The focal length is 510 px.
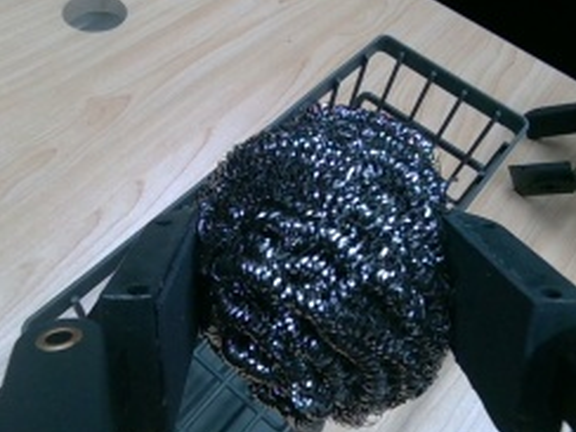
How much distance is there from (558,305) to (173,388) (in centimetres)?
5.8

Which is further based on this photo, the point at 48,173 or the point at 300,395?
the point at 48,173

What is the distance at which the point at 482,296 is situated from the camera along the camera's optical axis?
0.083 metres

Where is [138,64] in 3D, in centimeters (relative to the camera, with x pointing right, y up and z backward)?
(-11.2, 11.3, -37.8)

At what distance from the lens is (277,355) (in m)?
0.085

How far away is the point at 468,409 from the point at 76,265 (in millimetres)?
230

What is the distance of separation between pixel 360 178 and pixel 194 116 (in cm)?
28.6

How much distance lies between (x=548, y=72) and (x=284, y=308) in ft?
1.512

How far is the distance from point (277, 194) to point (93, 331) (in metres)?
0.038

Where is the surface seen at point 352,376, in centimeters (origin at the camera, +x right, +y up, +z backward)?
(1.1, -2.8, -8.8)

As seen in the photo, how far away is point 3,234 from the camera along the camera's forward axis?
28.6 centimetres

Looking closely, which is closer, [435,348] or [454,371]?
[435,348]

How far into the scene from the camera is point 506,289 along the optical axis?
0.253 ft

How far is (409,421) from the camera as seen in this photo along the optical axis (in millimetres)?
270

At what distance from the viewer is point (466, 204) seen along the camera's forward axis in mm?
242

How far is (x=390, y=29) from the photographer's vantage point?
453 mm

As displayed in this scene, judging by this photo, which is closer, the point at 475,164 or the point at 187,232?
the point at 187,232

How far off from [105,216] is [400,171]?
247 mm

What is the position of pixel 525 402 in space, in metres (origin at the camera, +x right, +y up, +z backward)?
(0.035, -0.027, -0.076)

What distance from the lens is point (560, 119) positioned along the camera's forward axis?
38.2 centimetres

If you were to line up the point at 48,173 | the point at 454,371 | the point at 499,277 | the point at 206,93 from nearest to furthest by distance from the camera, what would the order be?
the point at 499,277
the point at 454,371
the point at 48,173
the point at 206,93

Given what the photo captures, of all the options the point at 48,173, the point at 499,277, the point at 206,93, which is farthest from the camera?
the point at 206,93

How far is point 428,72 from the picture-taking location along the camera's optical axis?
273 mm
